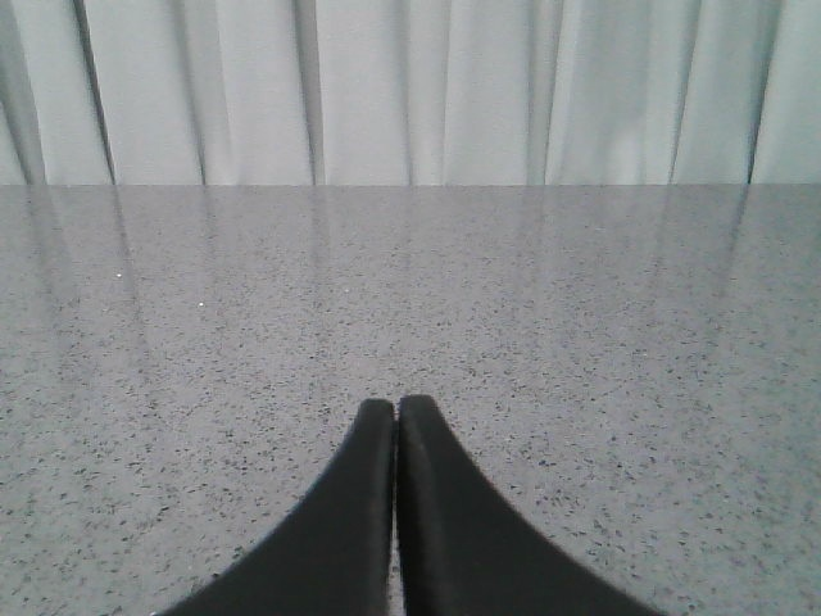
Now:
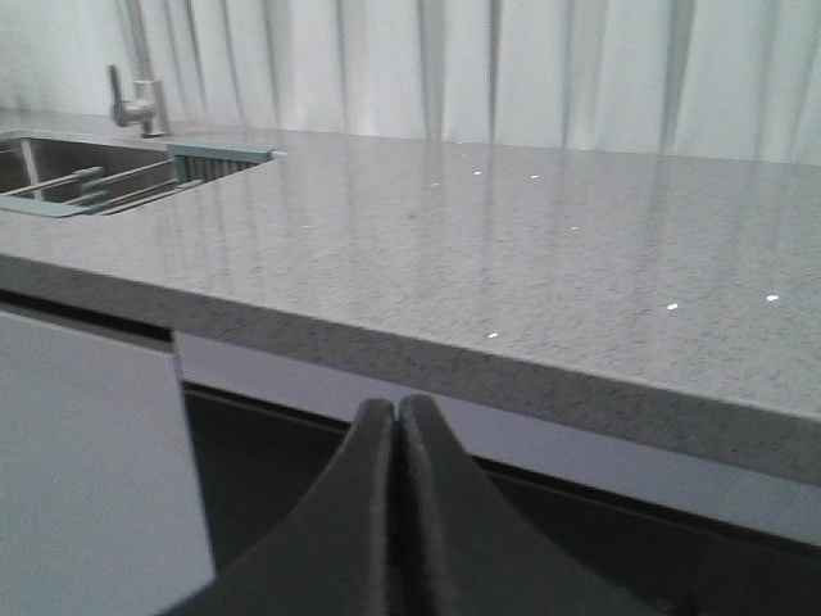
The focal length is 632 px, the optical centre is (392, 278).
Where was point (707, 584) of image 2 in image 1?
out of view
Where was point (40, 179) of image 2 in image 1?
out of view
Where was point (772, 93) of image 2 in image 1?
[417, 127]
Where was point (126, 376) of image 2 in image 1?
out of view
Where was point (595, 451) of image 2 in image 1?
out of view
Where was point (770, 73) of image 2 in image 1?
[410, 106]
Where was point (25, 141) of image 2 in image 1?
out of view
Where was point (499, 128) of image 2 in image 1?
[117, 186]
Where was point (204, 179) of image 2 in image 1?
out of view
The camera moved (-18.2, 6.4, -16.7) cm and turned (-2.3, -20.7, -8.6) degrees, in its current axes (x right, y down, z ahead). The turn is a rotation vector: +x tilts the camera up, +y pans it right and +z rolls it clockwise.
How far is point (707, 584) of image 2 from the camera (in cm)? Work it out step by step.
In image 1: out of view, so can't triangulate
Depth ≈ 40.1 cm
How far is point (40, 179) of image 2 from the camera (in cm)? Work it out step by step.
In image 1: out of view, so can't triangulate
Depth ≈ 119.3 cm
